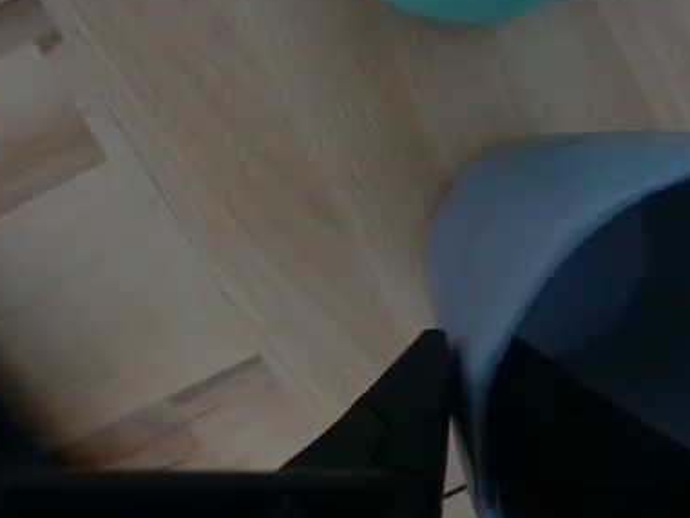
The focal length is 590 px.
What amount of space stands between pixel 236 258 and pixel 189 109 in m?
0.047

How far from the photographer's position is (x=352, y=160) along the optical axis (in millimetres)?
180

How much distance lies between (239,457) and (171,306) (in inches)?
2.86

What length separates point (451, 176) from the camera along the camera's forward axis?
0.591 feet

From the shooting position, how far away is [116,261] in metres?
0.236

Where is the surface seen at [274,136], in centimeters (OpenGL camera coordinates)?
(-2.0, 3.6, -17.9)

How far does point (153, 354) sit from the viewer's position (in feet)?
0.809

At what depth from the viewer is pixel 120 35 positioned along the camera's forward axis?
173mm

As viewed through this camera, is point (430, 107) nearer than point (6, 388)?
Yes

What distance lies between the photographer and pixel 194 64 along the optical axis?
0.174 m

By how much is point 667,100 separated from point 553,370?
12.9 centimetres

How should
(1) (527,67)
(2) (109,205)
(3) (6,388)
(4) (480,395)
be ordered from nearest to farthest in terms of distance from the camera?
(4) (480,395) → (1) (527,67) → (2) (109,205) → (3) (6,388)

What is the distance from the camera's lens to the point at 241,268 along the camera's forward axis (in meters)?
0.191

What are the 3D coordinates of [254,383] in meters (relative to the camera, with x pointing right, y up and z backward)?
(-0.037, -0.051, -0.248)

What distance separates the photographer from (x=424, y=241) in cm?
18.6

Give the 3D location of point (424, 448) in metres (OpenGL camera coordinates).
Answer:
(0.009, -0.021, -0.064)

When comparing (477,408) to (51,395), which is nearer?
(477,408)

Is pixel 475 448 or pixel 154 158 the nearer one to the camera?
pixel 475 448

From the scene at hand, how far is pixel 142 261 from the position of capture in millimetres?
236

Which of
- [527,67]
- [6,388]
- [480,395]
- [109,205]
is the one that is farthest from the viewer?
[6,388]

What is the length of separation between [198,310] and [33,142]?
0.084 meters

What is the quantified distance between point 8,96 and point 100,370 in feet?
0.355

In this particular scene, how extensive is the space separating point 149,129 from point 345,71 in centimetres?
6.0
